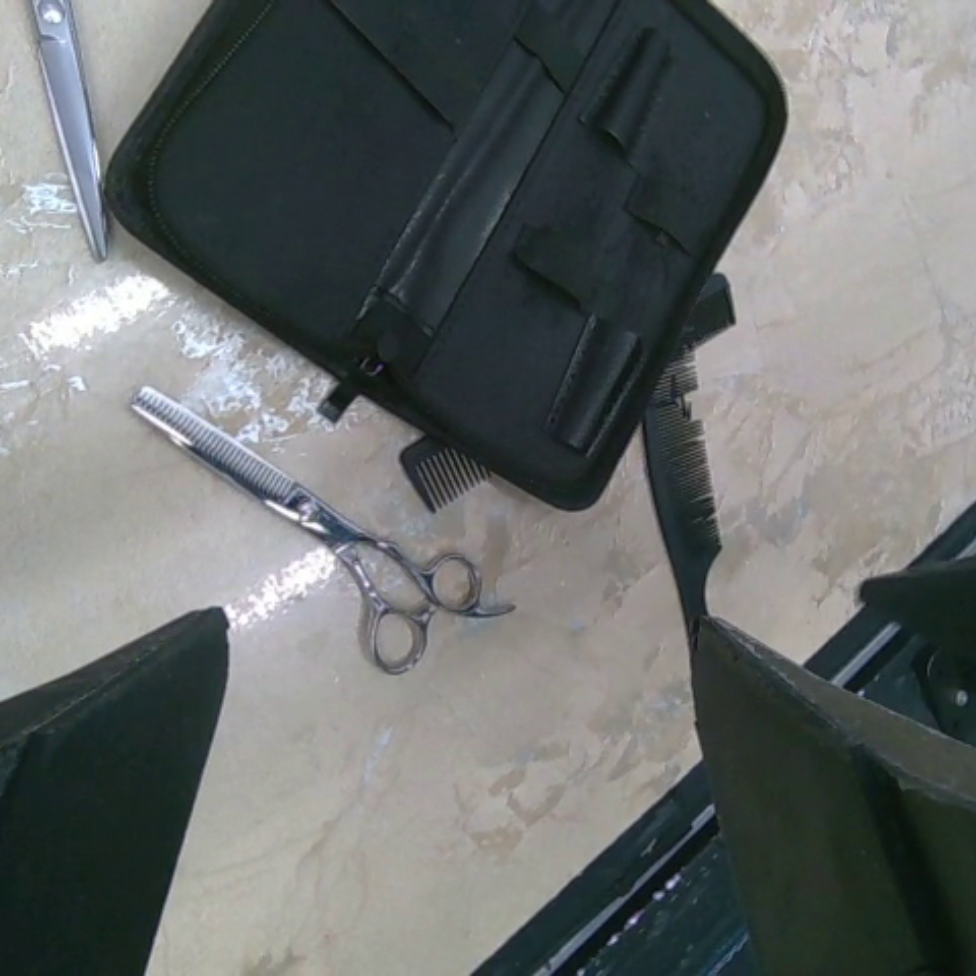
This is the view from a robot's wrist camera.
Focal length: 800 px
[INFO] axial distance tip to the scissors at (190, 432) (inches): 4.5
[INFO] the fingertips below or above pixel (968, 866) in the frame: above
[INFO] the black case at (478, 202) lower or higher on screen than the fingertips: higher
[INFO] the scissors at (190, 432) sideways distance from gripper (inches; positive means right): -3.8
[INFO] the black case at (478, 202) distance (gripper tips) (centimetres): 20.4
